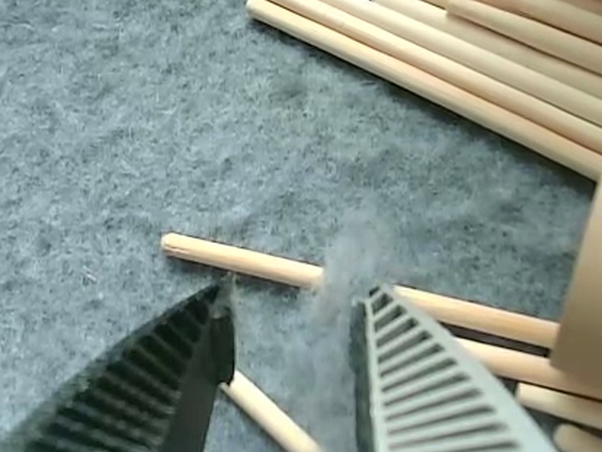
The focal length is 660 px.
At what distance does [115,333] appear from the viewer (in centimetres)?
16.6

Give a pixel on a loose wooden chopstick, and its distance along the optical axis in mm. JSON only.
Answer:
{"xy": [253, 262], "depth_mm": 161}

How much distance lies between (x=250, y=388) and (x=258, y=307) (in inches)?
0.76

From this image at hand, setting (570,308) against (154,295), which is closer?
(570,308)

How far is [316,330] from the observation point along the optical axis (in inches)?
6.25

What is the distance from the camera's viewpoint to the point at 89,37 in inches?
7.48

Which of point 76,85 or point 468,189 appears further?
point 76,85

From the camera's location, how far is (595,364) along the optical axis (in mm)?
114

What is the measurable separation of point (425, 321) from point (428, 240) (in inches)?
1.87

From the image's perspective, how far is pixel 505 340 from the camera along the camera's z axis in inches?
5.99

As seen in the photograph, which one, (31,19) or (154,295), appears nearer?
(154,295)

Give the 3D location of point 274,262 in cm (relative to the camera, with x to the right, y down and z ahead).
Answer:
(-0.7, 0.9, 16.0)

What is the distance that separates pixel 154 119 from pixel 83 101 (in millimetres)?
24

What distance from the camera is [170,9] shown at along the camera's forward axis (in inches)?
7.40

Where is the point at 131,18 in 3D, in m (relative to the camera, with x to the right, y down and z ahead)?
(-0.050, -0.062, 0.189)

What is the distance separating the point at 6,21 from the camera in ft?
0.645

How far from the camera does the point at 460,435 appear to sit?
89 mm

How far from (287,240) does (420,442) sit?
8.3 centimetres
